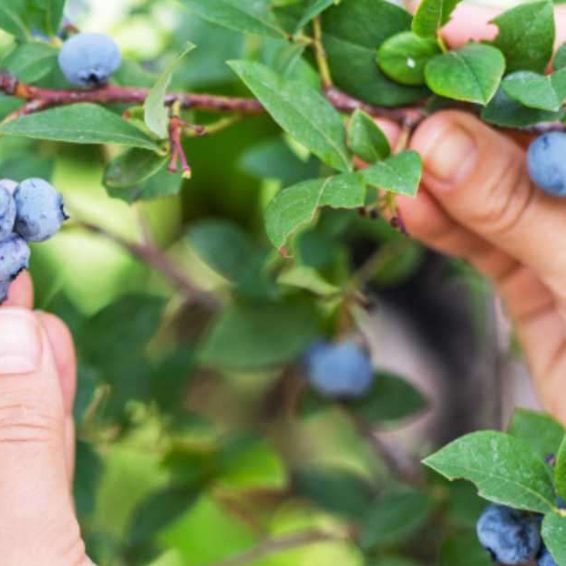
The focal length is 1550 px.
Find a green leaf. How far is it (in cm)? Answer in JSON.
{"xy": [78, 127], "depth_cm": 28.0}
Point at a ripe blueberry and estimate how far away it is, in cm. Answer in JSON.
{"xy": [560, 165], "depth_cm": 29.5}
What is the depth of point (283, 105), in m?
0.29
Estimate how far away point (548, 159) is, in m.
0.30
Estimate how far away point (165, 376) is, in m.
0.39
